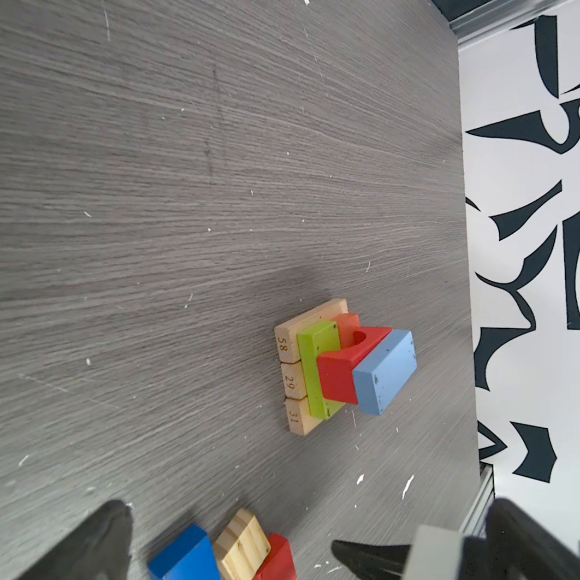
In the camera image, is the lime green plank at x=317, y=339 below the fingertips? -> No.
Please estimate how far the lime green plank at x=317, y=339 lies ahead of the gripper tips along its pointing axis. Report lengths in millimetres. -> About 157 millimetres.
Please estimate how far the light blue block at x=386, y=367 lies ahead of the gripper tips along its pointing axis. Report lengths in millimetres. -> About 126 millimetres.
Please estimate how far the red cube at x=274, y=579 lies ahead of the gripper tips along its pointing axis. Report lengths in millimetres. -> About 79 millimetres.
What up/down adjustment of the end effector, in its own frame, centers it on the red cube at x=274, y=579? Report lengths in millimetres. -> Shift 163 millimetres down.
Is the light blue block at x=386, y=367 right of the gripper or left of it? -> Right!
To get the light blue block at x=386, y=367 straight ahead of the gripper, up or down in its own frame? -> The gripper should go down.
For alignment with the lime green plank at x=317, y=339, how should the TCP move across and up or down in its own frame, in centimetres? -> Go 1.2 centimetres right and 4.1 centimetres down.
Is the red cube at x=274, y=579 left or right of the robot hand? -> I'd say left.
